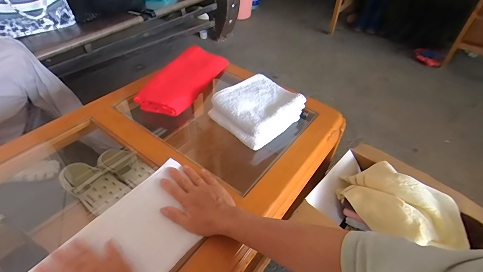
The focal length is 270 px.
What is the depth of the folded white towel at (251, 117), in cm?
68.0
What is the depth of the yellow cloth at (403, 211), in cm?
66.4
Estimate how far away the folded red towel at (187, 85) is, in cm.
78.5
